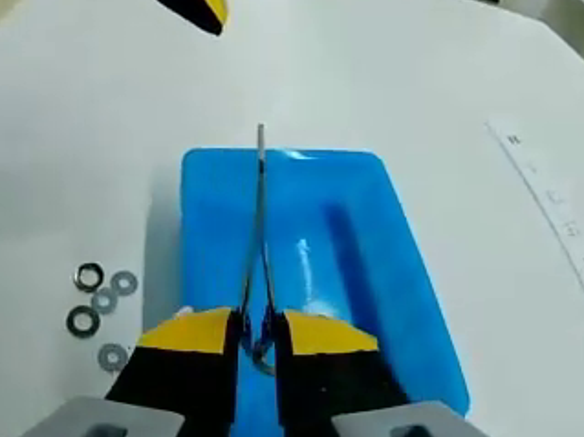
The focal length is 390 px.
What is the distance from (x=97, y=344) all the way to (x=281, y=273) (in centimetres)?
11.4

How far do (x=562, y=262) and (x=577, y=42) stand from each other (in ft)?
10.223

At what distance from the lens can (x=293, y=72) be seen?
1.210ft

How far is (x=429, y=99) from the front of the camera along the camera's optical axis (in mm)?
396

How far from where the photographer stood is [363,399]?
7.2 centimetres

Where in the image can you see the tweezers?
(262,209)

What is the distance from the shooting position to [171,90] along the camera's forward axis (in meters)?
0.314

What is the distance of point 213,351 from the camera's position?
0.283 ft

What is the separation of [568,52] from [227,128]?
0.899 m

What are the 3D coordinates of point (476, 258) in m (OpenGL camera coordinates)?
(0.142, -0.037, -0.277)

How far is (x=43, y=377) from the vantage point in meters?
0.162

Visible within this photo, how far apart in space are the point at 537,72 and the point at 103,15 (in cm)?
68.5

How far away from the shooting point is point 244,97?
1.081 feet

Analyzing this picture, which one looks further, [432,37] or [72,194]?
[432,37]

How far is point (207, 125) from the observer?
0.298m

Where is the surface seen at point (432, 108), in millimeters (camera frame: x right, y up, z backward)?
(154, 112, -386)

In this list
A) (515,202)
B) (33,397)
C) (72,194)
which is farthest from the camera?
(515,202)

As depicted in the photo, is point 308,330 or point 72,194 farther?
point 72,194
